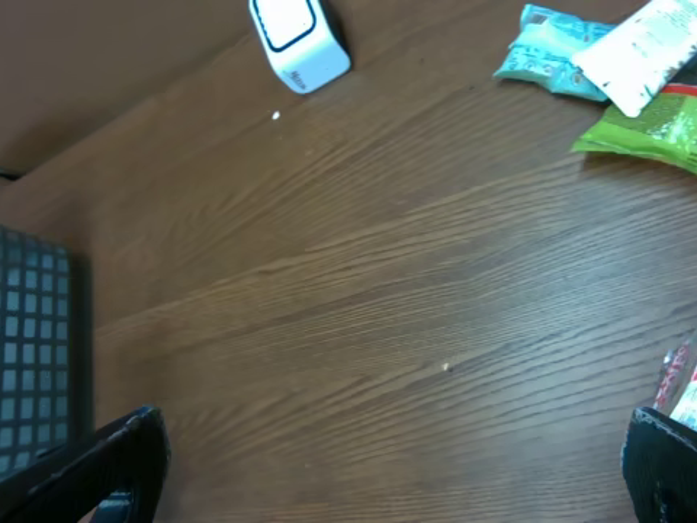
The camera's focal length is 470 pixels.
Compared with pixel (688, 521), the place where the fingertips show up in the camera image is higher.
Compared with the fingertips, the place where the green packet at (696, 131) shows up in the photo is higher.
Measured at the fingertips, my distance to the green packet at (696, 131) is 38.2 cm.
